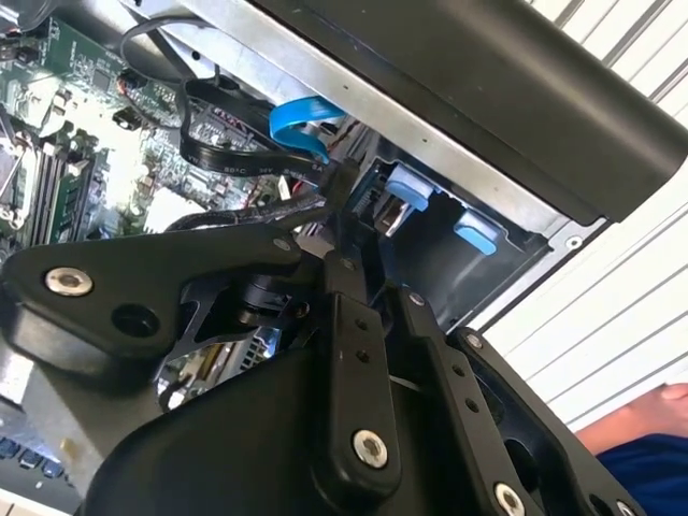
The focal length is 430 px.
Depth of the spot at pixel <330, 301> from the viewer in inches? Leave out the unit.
3.8
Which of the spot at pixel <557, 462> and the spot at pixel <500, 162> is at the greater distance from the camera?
spot at pixel <500, 162>
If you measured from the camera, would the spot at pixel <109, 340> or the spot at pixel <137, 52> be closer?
spot at pixel <109, 340>
